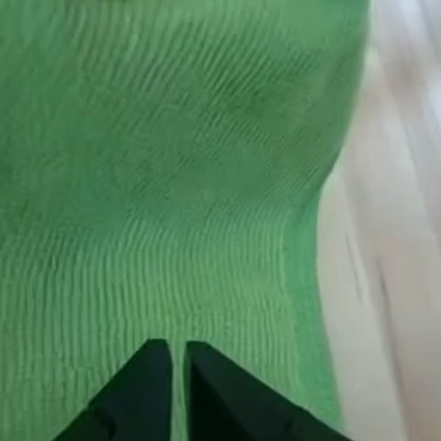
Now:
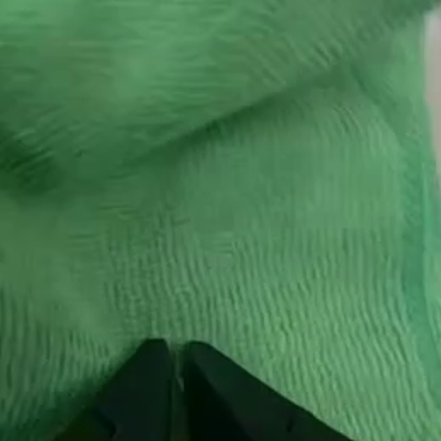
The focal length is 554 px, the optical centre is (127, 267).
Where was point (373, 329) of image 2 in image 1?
out of view
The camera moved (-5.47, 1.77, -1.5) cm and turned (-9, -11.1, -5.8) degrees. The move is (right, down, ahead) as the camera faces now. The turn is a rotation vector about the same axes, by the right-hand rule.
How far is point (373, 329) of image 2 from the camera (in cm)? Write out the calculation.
Same point in image 1: out of view, so can't triangulate
Depth ≈ 12.5 cm
